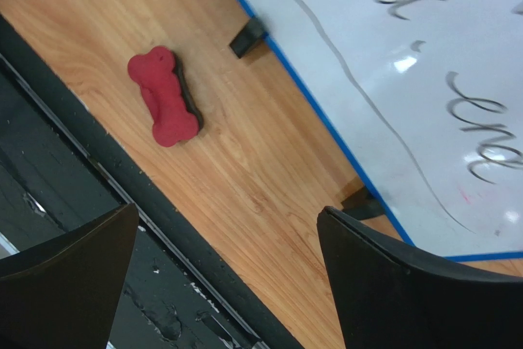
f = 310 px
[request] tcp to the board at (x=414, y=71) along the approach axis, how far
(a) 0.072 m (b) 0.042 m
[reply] a
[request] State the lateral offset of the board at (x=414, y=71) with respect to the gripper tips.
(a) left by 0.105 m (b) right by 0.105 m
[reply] b
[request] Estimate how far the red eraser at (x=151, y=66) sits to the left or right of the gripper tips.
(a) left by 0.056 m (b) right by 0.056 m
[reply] a
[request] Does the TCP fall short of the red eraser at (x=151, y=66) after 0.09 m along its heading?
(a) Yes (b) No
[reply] a
